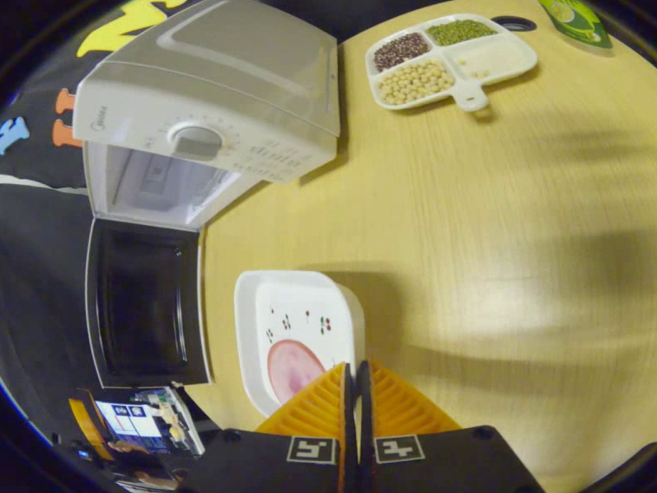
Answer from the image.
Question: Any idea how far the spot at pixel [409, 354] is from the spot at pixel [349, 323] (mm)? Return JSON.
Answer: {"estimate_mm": 67}

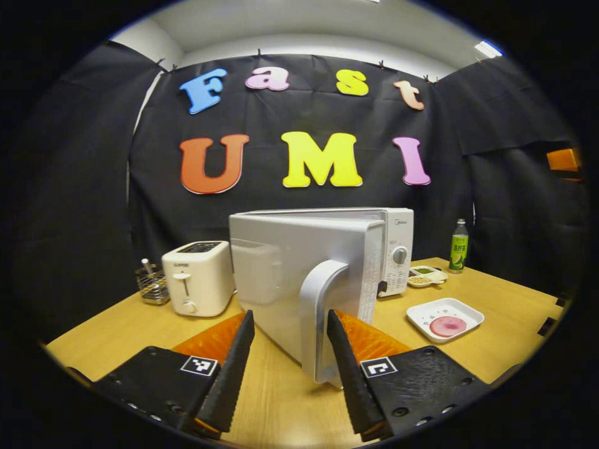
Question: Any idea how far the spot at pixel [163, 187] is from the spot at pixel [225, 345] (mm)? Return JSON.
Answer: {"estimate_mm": 844}

